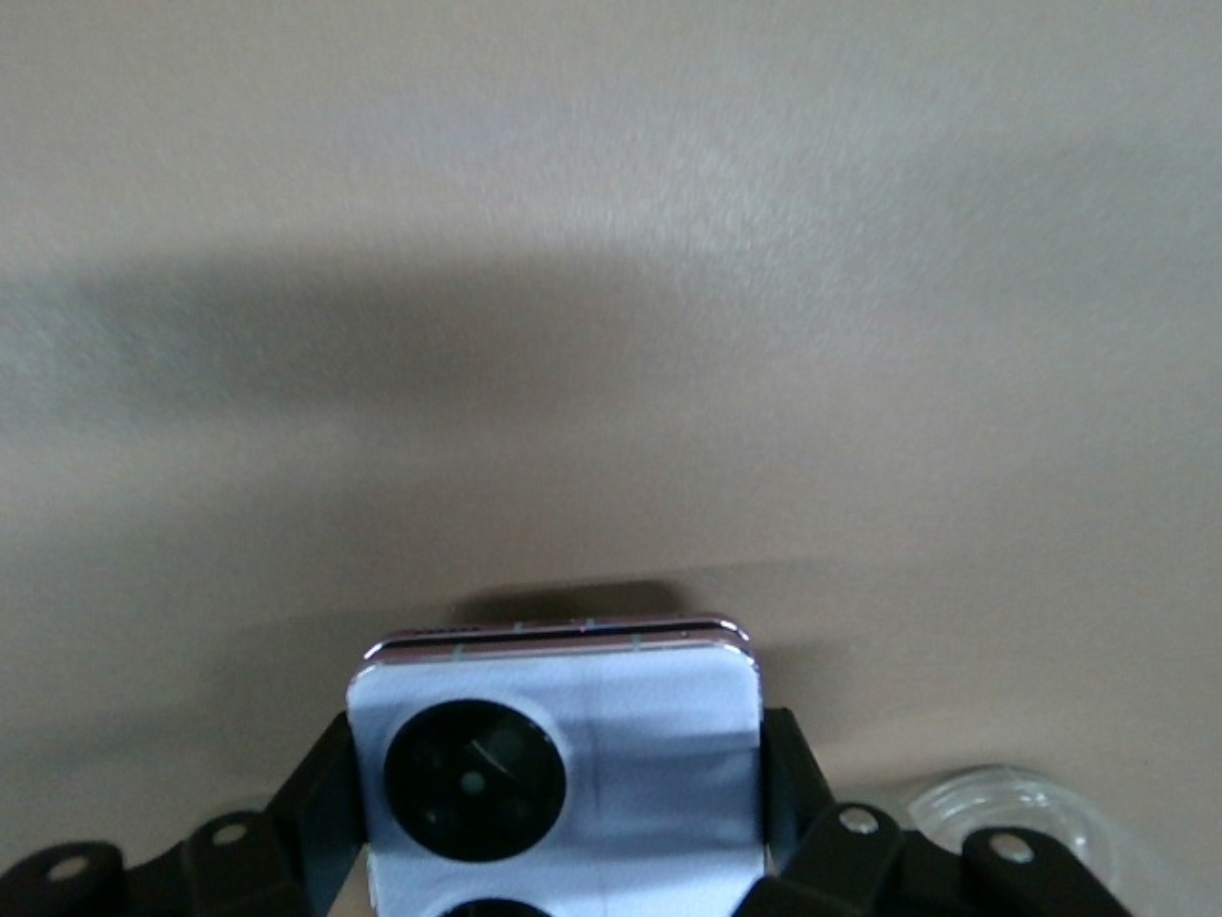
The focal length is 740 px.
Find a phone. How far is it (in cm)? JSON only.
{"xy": [562, 768], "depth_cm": 13.3}
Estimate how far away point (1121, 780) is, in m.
0.184
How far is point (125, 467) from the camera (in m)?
0.147
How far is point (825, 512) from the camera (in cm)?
16.1
